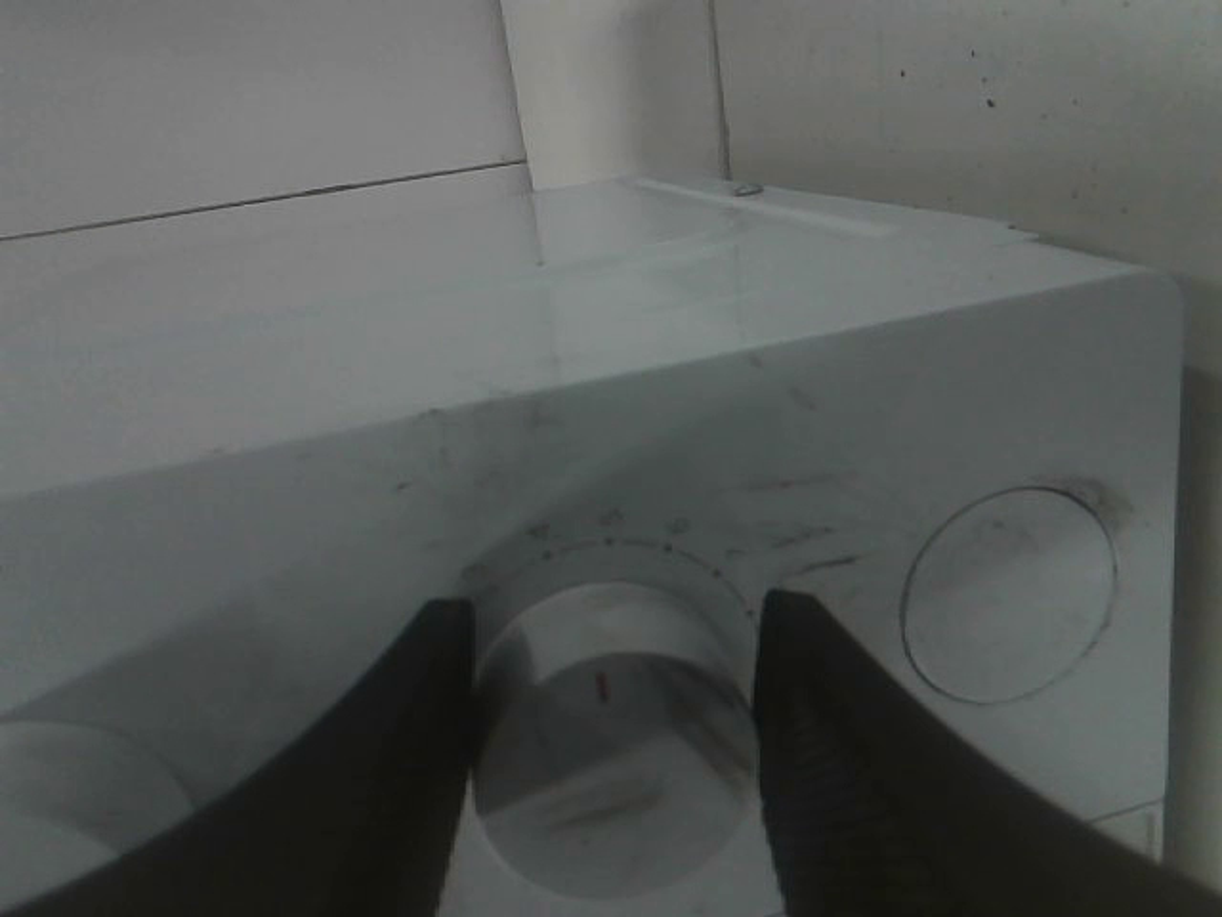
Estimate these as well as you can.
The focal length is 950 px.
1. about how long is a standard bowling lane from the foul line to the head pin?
it's about 60 feet, or a bit over 18 metres.
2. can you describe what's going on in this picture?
a gripper with two dark fingers is reaching toward a round knob on the front of a white appliance. the panel has some scuff marks, and there's a flat circle to the right of the knob. a pale wall with a few dark specks is behind it.
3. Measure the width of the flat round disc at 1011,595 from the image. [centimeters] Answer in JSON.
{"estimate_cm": 3.5}
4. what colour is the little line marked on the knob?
the little line is red.
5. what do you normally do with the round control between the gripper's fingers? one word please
turn
